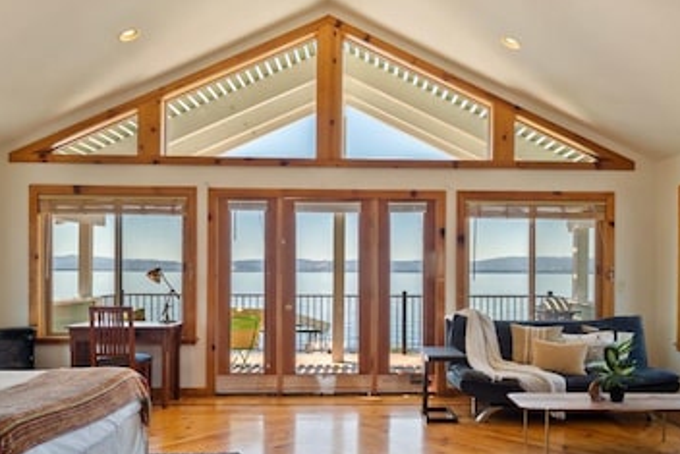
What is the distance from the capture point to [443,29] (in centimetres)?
542

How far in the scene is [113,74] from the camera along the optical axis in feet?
18.3

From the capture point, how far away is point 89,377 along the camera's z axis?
3455mm

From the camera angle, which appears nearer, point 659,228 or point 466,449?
point 466,449

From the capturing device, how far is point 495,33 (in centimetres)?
494

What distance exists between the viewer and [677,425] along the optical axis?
16.0ft

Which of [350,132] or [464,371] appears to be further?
[350,132]

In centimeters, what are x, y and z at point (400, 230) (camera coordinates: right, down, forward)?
(61, 5, 610)

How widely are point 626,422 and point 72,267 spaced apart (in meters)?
5.28

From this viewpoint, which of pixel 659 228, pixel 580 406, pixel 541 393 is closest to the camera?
pixel 580 406

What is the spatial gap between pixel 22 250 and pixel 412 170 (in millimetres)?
3798

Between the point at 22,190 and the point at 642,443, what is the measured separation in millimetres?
5867

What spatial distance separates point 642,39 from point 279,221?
350cm

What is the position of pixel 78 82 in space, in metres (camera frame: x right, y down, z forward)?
(-2.16, -1.19, 5.42)

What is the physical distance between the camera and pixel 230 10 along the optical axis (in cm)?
535

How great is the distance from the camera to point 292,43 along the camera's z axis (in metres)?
6.27

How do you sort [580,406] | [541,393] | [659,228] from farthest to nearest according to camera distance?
[659,228]
[541,393]
[580,406]

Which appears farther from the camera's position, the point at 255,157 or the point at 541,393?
the point at 255,157

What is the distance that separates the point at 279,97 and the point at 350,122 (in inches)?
29.7

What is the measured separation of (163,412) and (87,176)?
2.37 metres

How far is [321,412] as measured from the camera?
5.28 metres

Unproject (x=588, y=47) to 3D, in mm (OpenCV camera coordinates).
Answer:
(1811, -1297, 4485)

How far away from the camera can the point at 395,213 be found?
20.0ft
